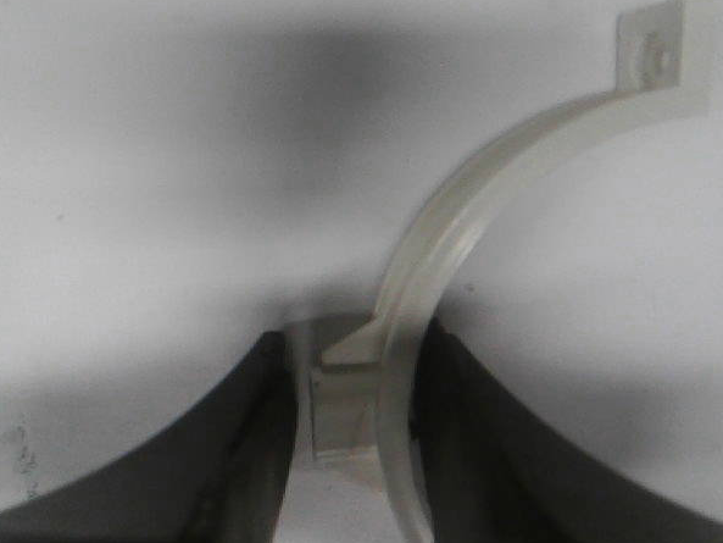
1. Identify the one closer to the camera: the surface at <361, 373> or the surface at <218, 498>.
the surface at <218, 498>
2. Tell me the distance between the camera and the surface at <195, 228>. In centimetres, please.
11.8 centimetres
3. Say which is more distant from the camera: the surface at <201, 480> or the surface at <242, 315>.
the surface at <242, 315>
